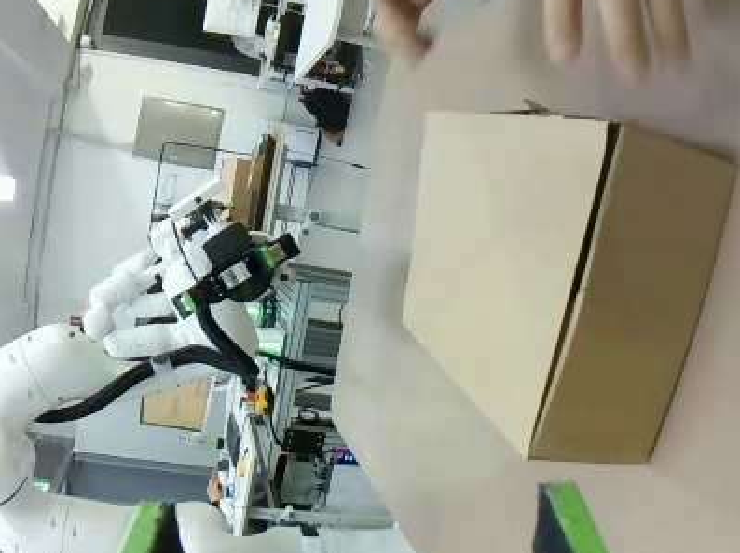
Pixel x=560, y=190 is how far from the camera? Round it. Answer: 36 centimetres
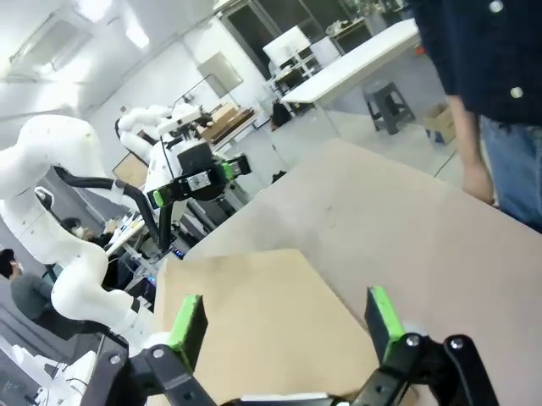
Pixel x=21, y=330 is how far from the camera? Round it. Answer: 224 centimetres
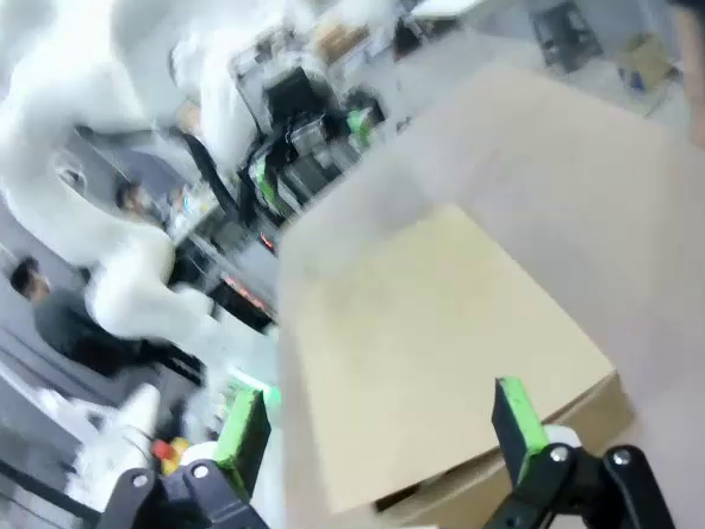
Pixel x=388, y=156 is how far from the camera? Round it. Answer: 81 centimetres
